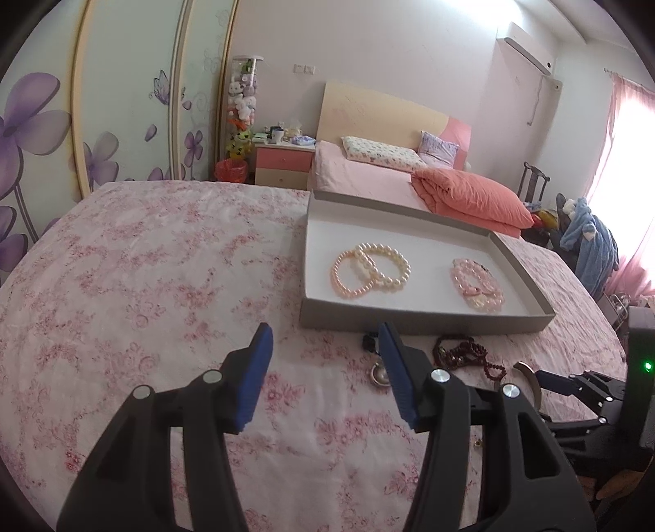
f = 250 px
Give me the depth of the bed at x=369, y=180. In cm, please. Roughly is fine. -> That's 144 centimeters.
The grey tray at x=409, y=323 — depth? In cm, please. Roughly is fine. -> Approximately 20 centimeters.
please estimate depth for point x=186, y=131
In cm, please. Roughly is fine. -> The camera is 127 centimeters from point x=186, y=131.
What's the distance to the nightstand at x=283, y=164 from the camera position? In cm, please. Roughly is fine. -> About 184 centimeters from the camera.
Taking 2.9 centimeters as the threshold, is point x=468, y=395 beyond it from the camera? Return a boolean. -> True
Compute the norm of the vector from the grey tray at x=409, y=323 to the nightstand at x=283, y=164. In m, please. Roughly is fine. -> I get 1.89 meters.
